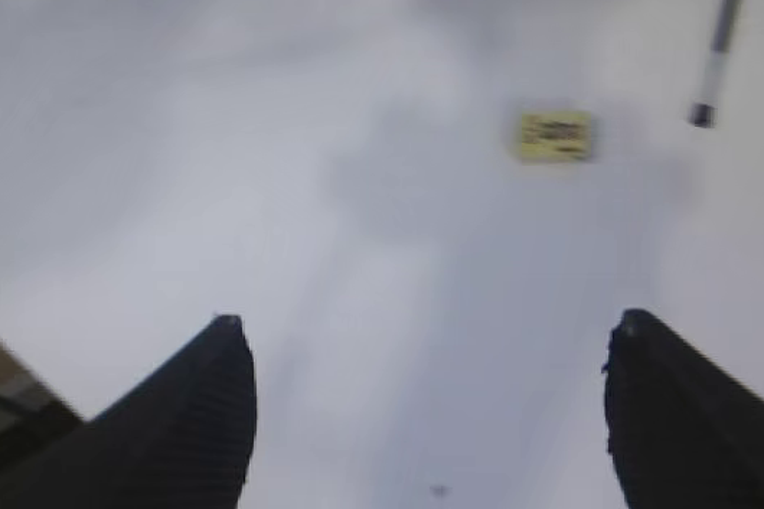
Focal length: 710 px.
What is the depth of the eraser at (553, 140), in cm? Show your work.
True span ≈ 2.4 cm
Endpoints: (553, 110), (553, 162)
Span in pixels = 162 - 110 = 52 px
Distance = focal length × true span / span in pixels = 710 × 2.4 / 52 = 32.8 cm
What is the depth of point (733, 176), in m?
0.32
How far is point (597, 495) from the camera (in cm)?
29.9
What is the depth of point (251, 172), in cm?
34.1
